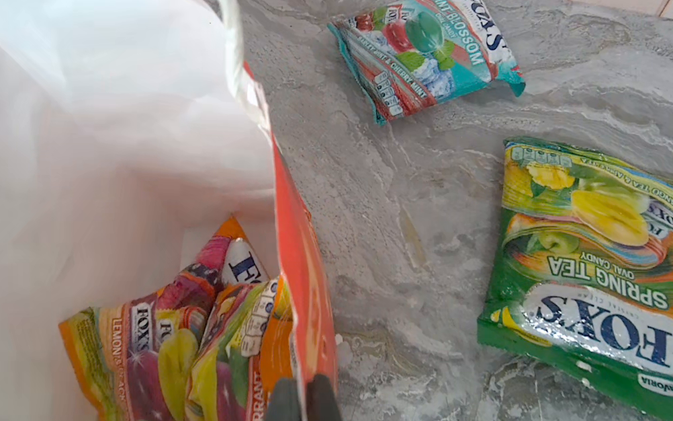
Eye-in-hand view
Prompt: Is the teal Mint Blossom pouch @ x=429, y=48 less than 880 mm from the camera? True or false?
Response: True

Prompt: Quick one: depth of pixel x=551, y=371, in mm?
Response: ~331 mm

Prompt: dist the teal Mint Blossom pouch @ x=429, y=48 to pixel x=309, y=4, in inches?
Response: ~6.4 in

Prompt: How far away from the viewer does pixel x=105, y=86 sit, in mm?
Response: ~211 mm

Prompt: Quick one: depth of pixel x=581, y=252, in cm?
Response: ~32.2 cm

